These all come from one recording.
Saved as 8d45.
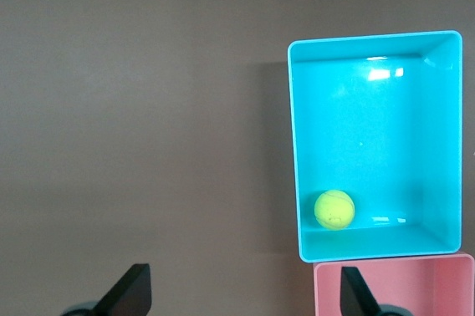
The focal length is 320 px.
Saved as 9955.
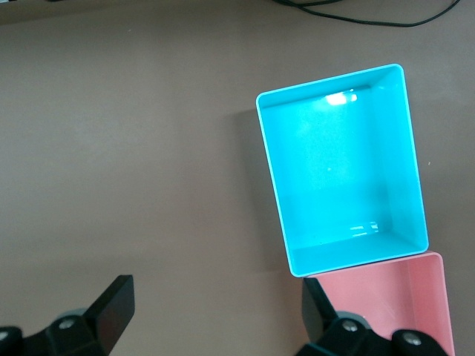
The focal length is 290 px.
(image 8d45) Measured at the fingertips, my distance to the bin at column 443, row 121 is 0.445 m.
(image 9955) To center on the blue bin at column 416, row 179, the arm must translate right.
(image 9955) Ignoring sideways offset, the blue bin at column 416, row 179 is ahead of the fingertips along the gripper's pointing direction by 0.311 m.
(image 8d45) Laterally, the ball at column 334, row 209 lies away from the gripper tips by 0.116 m to the right.
